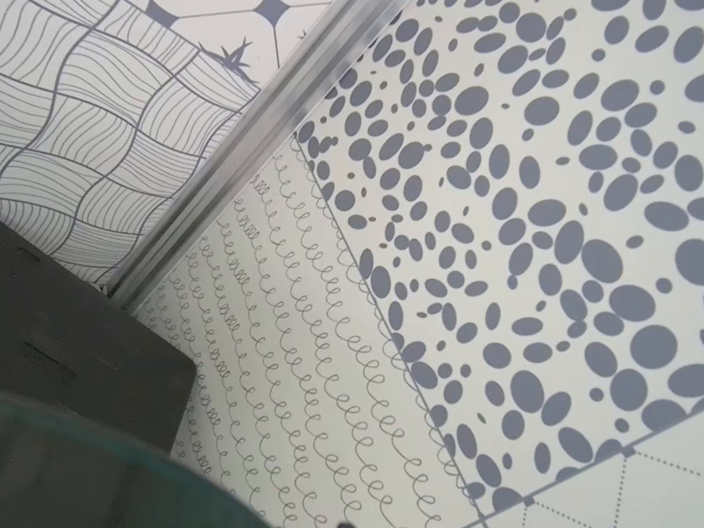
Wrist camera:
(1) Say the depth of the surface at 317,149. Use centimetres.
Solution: 42.2 cm
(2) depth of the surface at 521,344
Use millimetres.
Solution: 292 mm
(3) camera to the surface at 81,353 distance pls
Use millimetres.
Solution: 363 mm
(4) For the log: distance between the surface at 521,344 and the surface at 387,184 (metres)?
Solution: 0.146 m
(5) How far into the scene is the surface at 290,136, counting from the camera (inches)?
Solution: 17.6 in
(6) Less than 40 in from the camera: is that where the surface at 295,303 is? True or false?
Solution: true
